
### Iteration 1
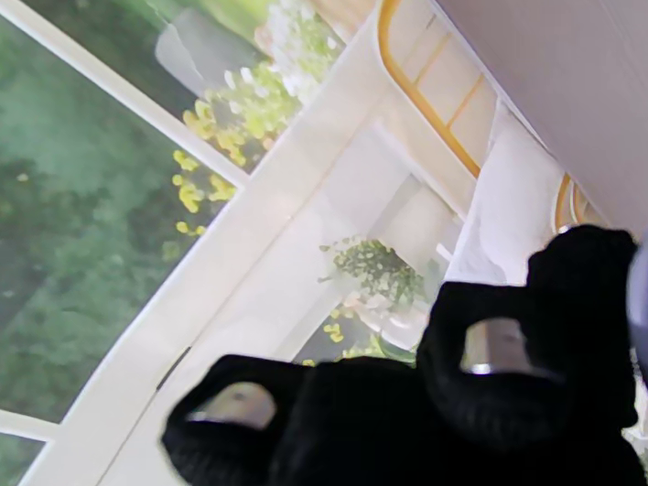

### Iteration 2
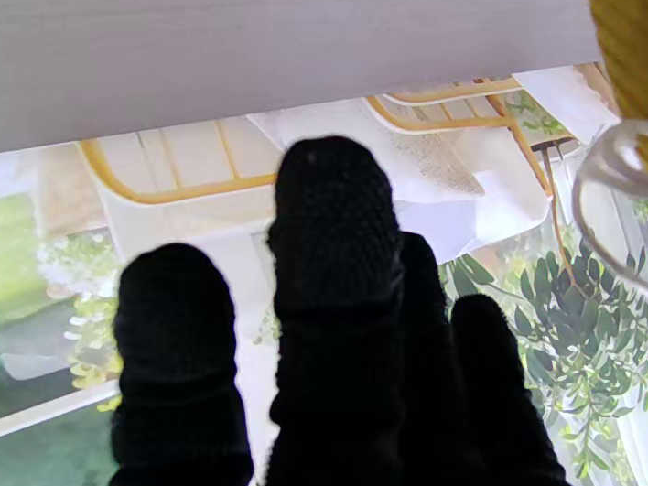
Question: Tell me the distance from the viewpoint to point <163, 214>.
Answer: I'd say 0.487 meters.

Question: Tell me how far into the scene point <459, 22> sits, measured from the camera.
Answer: The camera is 0.436 meters from point <459, 22>.

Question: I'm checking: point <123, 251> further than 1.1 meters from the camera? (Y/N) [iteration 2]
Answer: N

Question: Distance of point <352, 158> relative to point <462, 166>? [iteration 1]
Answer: Somewhere around 0.122 meters.

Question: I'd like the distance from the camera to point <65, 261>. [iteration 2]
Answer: It's 0.451 meters away.

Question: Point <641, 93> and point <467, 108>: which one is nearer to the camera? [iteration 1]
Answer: That's point <641, 93>.

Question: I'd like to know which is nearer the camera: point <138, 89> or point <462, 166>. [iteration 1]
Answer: Point <138, 89>, it seems.

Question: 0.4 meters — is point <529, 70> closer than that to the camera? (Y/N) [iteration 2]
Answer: N

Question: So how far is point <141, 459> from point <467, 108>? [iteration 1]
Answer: Roughly 0.403 meters.

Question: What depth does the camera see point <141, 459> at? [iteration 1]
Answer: It's roughly 0.403 meters from the lens.

